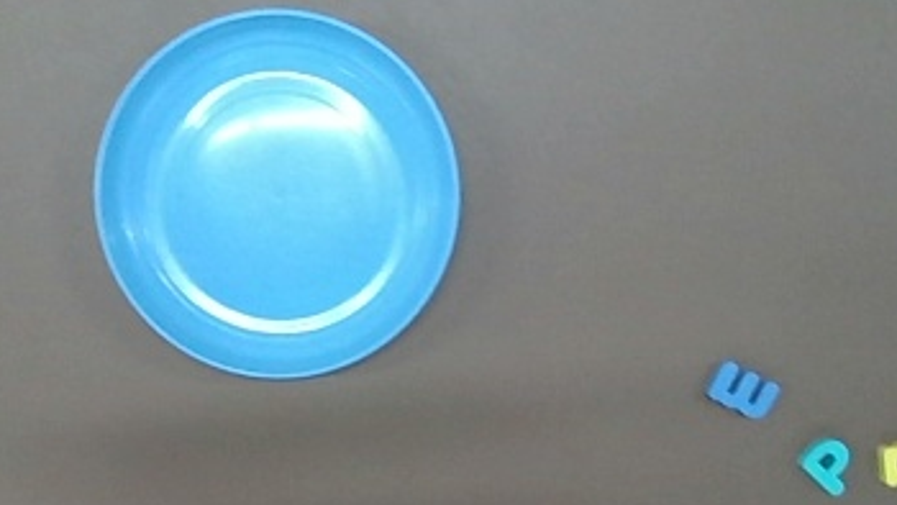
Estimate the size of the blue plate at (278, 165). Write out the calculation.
Physical size: about 19.7 cm
Opposite edges: (276, 11), (276, 378)
Apparent size = 378 - 11 = 367 px
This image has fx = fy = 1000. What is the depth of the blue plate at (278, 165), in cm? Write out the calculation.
Depth = focal length * physical size / apparent size = 1000 * 19.7 / 367 = 53.7 cm
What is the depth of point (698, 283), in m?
0.562
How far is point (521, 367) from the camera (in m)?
0.572
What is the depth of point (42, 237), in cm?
56.5
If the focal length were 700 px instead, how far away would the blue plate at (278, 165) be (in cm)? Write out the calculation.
Depth = focal length * physical size / apparent size = 700 * 19.7 / 367 = 37.6 cm
